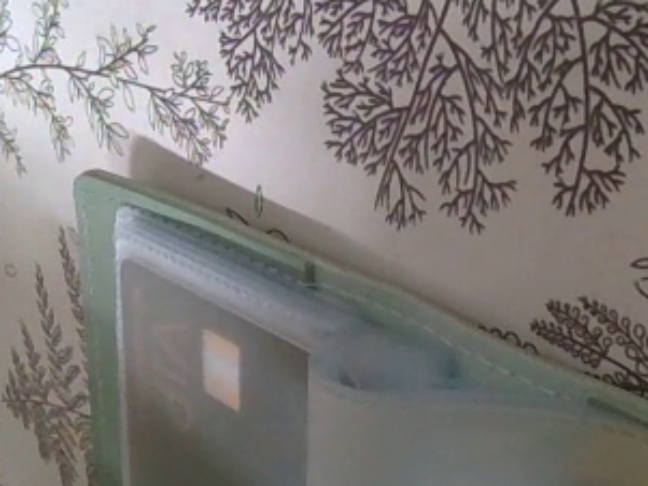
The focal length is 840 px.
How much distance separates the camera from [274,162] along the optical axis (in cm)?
12.6

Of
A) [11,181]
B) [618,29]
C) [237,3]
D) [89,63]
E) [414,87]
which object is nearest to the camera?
[618,29]

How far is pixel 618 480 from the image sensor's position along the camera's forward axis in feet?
0.29

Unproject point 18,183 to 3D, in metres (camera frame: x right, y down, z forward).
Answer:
(-0.070, -0.014, 0.196)

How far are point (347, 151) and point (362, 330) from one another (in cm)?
2.4

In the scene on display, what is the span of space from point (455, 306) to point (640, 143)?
1.29 inches

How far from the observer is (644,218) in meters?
0.08

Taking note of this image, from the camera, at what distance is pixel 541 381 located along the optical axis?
0.311ft

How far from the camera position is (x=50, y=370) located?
0.667ft

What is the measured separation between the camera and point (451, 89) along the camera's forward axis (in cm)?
9.9

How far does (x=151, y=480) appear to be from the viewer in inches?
6.00

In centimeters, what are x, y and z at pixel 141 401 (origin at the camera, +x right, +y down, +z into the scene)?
(-3.1, 2.7, 14.9)

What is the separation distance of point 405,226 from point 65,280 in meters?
0.10

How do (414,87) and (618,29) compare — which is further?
(414,87)

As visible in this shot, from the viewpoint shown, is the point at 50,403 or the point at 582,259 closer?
the point at 582,259

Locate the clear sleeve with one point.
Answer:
(407,454)

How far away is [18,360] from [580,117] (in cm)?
17.2

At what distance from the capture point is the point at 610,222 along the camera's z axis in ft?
0.28
